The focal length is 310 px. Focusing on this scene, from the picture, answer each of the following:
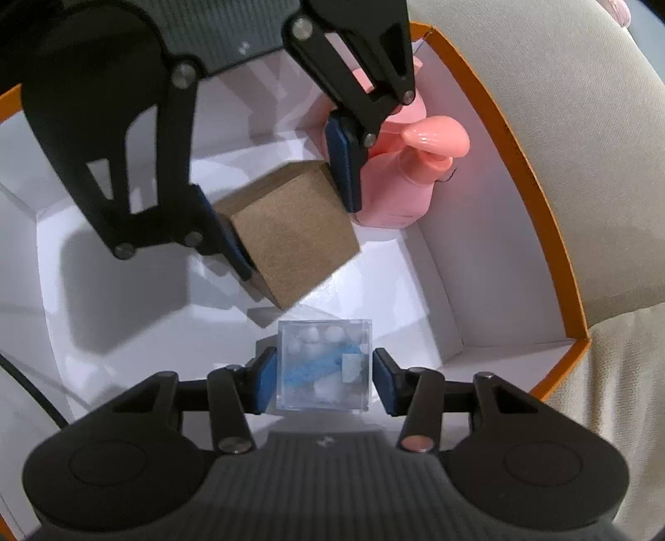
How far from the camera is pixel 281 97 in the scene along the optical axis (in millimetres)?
166

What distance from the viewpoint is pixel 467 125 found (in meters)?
0.146

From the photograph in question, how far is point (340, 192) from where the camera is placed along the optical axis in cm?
15.0

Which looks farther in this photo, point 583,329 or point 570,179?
point 570,179

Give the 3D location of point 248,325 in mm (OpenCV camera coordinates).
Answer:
(-48, 24, 171)

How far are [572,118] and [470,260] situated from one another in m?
0.203

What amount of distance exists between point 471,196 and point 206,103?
163 mm

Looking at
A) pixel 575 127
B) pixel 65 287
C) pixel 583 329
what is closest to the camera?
pixel 583 329

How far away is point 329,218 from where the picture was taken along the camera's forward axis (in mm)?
148

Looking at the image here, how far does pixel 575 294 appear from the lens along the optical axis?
0.120 m

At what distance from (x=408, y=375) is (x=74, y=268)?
0.654ft

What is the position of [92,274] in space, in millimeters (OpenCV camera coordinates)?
(-148, -5, 150)

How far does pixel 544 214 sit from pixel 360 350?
0.113m

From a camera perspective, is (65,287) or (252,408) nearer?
(252,408)

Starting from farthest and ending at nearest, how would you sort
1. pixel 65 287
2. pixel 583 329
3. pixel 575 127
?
pixel 575 127 → pixel 65 287 → pixel 583 329

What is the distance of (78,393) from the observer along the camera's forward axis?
13.2 cm

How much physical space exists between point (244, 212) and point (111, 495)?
11.3 centimetres

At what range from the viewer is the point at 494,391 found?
0.252 feet

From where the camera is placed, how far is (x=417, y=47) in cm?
14.8

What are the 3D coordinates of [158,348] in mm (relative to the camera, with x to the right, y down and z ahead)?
(-98, 37, 154)

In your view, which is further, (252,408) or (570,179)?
(570,179)

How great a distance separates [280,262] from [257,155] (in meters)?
0.099

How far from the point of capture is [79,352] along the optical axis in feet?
0.452
